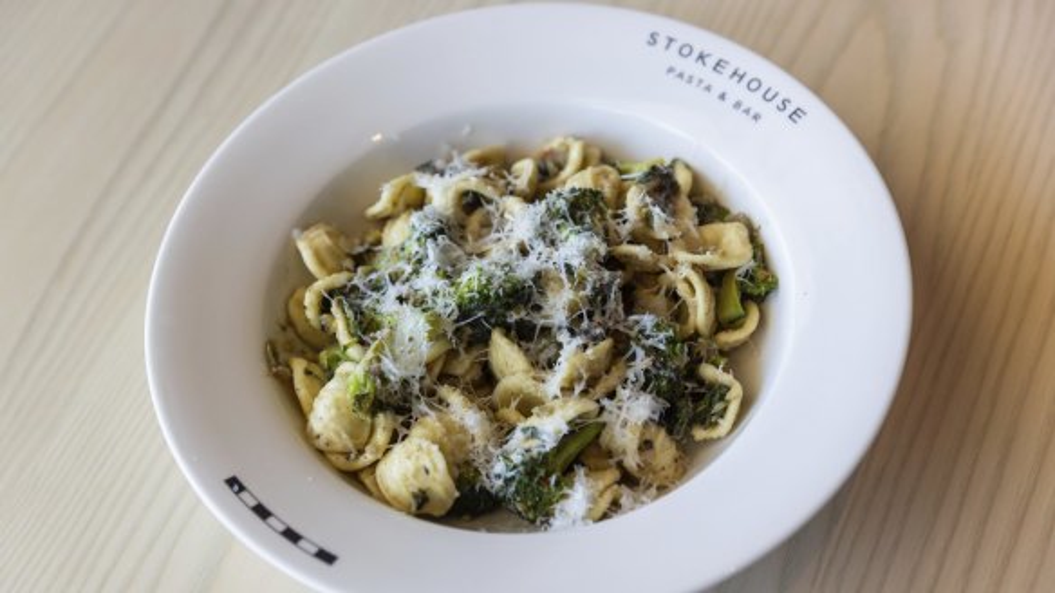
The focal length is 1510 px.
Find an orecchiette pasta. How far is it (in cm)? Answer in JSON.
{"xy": [524, 333], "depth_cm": 52.6}
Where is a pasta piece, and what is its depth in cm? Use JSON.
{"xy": [416, 478], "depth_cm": 48.8}
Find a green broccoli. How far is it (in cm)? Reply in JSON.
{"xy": [665, 371], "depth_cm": 50.9}
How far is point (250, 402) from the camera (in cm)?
49.8
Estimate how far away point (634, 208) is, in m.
0.54
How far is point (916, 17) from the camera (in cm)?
62.4
